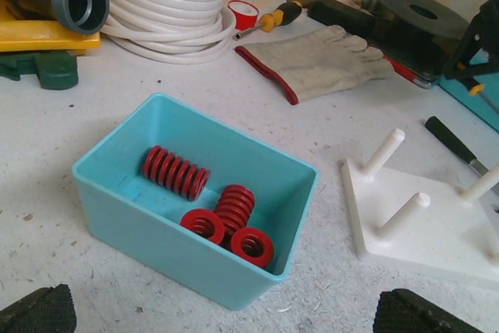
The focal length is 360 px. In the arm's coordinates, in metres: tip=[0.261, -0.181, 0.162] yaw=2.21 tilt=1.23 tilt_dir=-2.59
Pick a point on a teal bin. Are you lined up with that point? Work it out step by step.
Teal bin: pixel (133, 213)
Spot straight below the gripper: below the picture
Error right in the picture ≈ -0.037 m
Error up in the picture ≈ 0.095 m
Picture right, in the arm's axes = (cos(yaw), sin(yaw)) = (cos(2.21), sin(2.21)) = (-0.597, 0.803)
Picture up, in the arm's axes = (-sin(yaw), cos(yaw)) = (-0.803, -0.597)
Move = error right × picture right + error up × picture up = -0.037 × (-0.597, 0.803) + 0.095 × (-0.803, -0.597) = (-0.054, -0.086) m
Target = tip + move = (0.261, -0.181) + (-0.054, -0.086) = (0.207, -0.267) m
Distance to move = √((-0.054)² + (-0.086)²) = 0.102 m
Lined up (within 0.02 m)? 0.102 ≥ 0.02, so no
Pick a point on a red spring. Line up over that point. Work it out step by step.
Red spring: pixel (166, 169)
Spot straight below the gripper: below the picture
Error right in the picture ≈ -0.022 m
Error up in the picture ≈ 0.171 m
Picture right, in the arm's axes = (cos(yaw), sin(yaw)) = (cos(2.21), sin(2.21)) = (-0.597, 0.803)
Picture up, in the arm's axes = (-sin(yaw), cos(yaw)) = (-0.803, -0.597)
Move = error right × picture right + error up × picture up = -0.022 × (-0.597, 0.803) + 0.171 × (-0.803, -0.597) = (-0.124, -0.120) m
Target = tip + move = (0.261, -0.181) + (-0.124, -0.120) = (0.137, -0.301) m
Distance to move = √((-0.124)² + (-0.120)²) = 0.173 m
Lined up before moving (within 0.02 m)? 0.173 ≥ 0.02, so no
